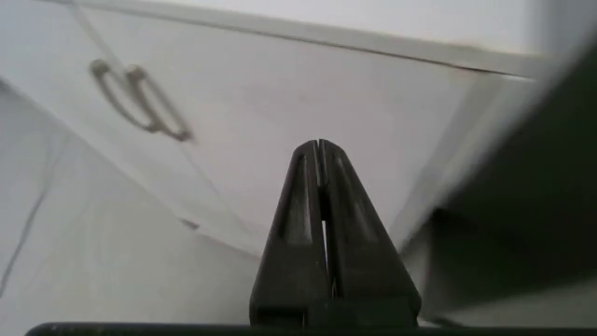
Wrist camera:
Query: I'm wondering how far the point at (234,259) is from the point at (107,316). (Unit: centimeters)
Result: 39.0 cm
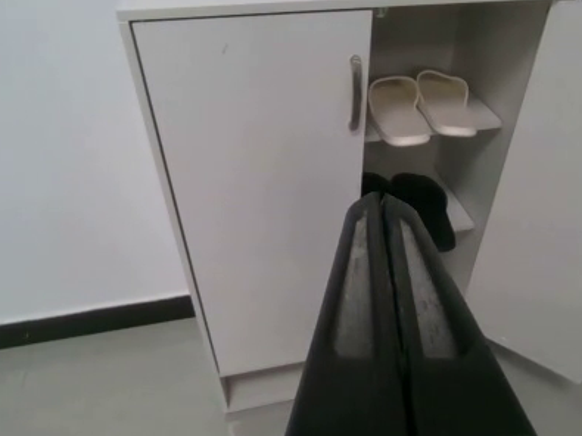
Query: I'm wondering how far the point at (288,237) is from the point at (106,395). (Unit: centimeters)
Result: 58.2 cm
